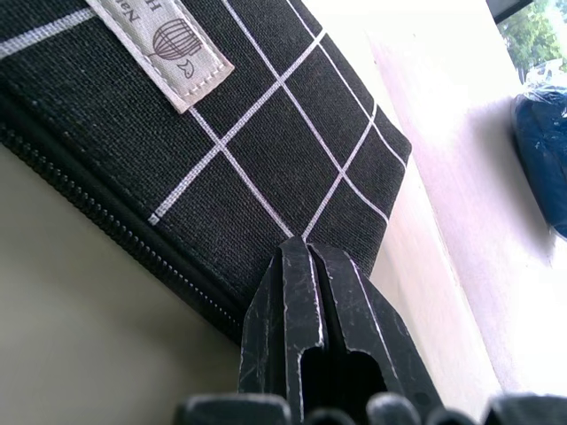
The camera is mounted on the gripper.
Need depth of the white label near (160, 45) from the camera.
88 mm.
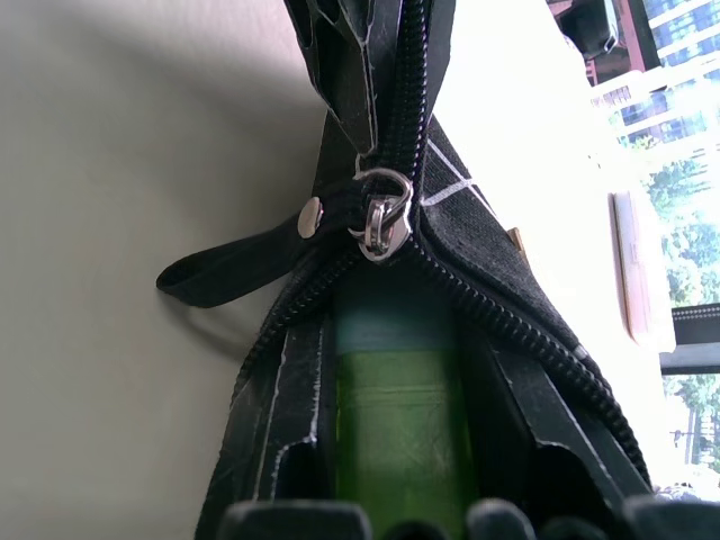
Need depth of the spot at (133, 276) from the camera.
107 mm.
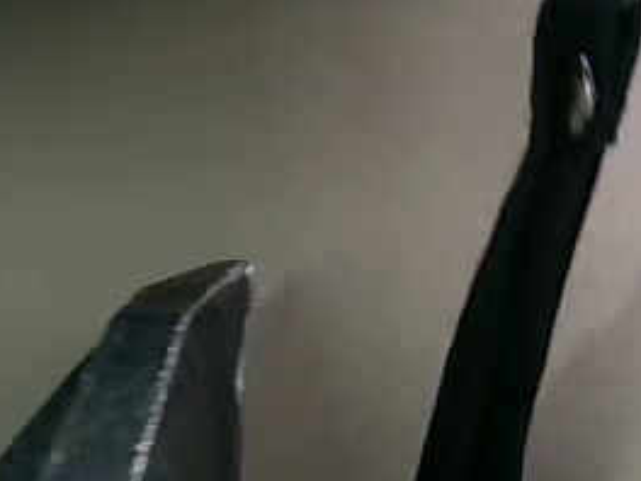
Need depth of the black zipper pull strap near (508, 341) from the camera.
95 mm.
